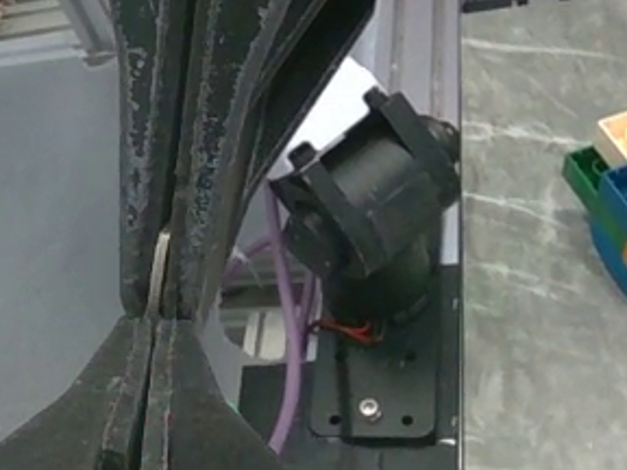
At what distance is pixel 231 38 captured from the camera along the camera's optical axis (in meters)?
0.133

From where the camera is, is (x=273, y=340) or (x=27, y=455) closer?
(x=27, y=455)

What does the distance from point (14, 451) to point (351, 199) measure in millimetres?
374

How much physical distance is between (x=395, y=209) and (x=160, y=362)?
1.152ft

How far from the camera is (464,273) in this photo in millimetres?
587

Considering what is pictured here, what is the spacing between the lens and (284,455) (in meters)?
0.535

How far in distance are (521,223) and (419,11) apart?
0.215 meters

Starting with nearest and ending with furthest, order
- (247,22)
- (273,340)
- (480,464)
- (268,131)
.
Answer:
1. (247,22)
2. (268,131)
3. (480,464)
4. (273,340)

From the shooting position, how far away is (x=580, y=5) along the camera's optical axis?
70.0 centimetres

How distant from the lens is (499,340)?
554 mm

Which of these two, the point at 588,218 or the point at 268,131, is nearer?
the point at 268,131

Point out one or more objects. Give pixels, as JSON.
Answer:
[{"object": "keyring", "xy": [160, 273]}]

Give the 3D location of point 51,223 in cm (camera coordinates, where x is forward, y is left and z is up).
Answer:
(68.7, 19.6, 0.9)

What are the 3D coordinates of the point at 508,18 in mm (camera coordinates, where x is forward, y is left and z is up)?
(710, -139, 158)

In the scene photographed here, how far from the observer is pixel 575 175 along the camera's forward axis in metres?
0.553

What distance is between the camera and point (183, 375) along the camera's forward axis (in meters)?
0.114

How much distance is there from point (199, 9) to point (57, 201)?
1.945ft

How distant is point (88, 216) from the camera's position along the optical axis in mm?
680
